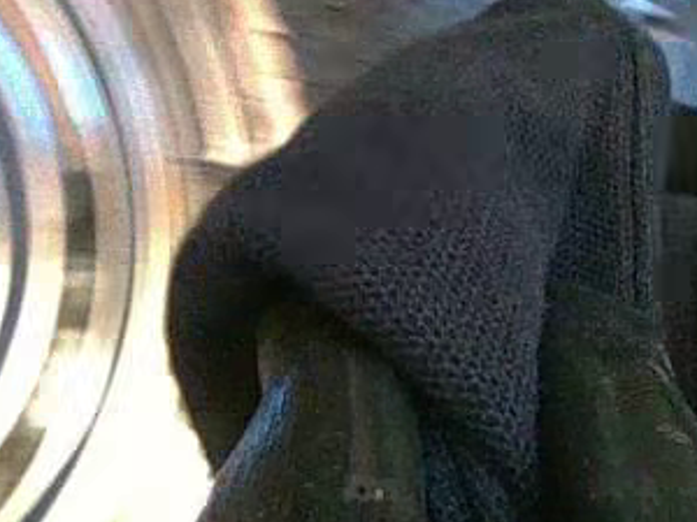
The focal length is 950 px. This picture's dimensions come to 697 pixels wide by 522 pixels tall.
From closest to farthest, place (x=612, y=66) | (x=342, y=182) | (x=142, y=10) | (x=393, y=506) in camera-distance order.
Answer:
(x=393, y=506) < (x=342, y=182) < (x=612, y=66) < (x=142, y=10)

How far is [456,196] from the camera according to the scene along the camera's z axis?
8.0cm

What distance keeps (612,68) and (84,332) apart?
0.447m

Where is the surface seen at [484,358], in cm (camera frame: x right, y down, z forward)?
(1.0, 0.7, 6.8)

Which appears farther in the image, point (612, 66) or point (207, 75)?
point (207, 75)

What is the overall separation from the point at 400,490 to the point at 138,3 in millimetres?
458

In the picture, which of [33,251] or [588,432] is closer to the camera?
[588,432]

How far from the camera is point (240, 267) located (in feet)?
0.264

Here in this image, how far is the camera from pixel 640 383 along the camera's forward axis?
0.234ft

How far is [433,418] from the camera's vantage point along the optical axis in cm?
6.8

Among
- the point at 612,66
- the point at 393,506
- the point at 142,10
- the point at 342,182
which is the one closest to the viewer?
the point at 393,506

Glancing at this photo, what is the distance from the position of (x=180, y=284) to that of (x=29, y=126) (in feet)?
1.420

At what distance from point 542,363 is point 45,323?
18.43 inches

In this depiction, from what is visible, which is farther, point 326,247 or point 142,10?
point 142,10

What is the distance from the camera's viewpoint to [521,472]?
68 mm

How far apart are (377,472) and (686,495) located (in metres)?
0.021

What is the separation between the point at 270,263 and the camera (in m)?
0.077

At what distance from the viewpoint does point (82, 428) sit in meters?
0.509

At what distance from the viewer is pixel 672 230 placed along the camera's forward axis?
0.109 m

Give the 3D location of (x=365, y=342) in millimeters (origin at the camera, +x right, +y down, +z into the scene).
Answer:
(1, 6, 72)

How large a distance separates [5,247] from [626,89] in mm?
443

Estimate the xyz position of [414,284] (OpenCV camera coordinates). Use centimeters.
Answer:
(0.5, 0.2, 7.0)

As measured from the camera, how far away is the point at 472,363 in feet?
0.222
